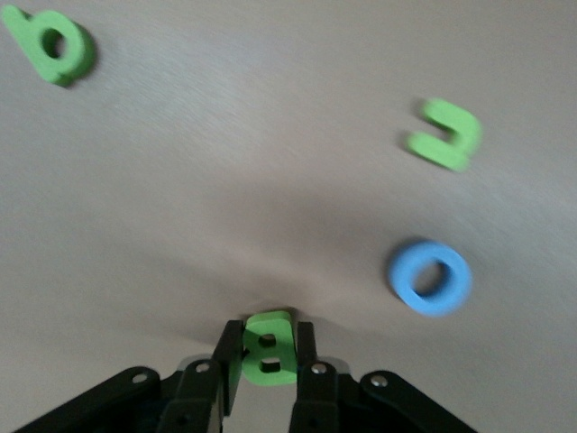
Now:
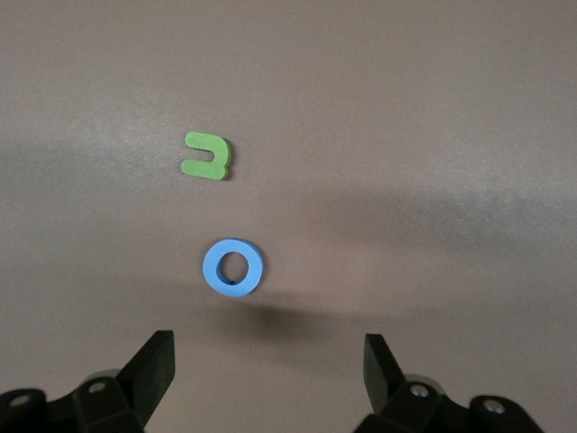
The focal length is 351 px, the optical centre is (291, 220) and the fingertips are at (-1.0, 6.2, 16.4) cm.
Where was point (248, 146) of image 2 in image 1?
[496, 137]
